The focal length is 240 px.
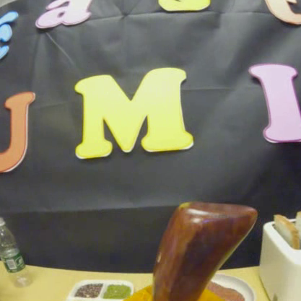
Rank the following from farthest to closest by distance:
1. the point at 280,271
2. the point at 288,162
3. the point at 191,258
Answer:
the point at 288,162
the point at 280,271
the point at 191,258

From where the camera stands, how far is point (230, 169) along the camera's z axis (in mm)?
654

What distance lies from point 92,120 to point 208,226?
0.690 meters

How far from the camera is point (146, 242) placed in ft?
2.154

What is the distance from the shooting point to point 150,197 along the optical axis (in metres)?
0.674

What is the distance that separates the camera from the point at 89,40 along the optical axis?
0.732 meters

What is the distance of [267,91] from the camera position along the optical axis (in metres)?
0.654

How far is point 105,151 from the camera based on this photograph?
70.2 cm

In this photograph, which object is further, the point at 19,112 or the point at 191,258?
the point at 19,112

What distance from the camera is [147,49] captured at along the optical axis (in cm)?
72.8

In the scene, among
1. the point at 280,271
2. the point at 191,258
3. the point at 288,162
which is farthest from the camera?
the point at 288,162

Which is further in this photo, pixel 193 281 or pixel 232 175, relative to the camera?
pixel 232 175

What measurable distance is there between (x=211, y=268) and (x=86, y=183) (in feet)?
2.168

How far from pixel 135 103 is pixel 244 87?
13.56 inches

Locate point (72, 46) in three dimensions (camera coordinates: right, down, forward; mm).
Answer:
(-281, -439, 726)

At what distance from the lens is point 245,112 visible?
2.172ft

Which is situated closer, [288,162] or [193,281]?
[193,281]

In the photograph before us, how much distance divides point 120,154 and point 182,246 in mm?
632

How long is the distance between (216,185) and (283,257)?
34.4 cm

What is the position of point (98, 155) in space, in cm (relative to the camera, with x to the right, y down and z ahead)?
(-15.9, 1.4, 70.2)

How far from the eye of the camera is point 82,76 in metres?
0.731

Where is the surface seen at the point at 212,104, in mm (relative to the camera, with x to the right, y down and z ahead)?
(185, -166, 682)

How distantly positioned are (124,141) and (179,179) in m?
0.209
